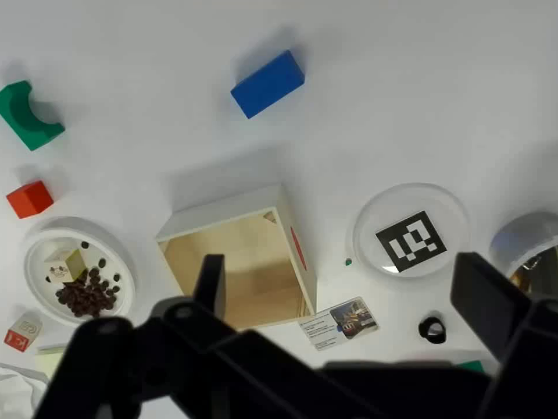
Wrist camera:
### Is it the case that the spot at (261, 259) lies farther from the camera than the spot at (489, 177)? (yes/no)
Yes.

### Is it the case that the spot at (299, 135) lies farther from the camera than the spot at (168, 382)? (yes/no)
Yes.

### What's the distance between the spot at (489, 177) and the spot at (168, 382) (m)? Leave out the unit.
0.393

### Distance from the spot at (377, 102) to the spot at (299, 135) (m)? Leave out the unit.
0.079

### Estimate the true distance between the spot at (311, 133) and the spot at (83, 28). In m, please. Leave out the unit.
0.238

### For this image, determine the depth of the spot at (377, 102). In m, please. Leave out the unit.
0.400

### Work out how far the spot at (83, 28) is from the camera's viewpoint. In m, please. Leave out the unit.
0.397

### Let me know the depth of the spot at (311, 133). In m, please. Leave out the unit.
0.420

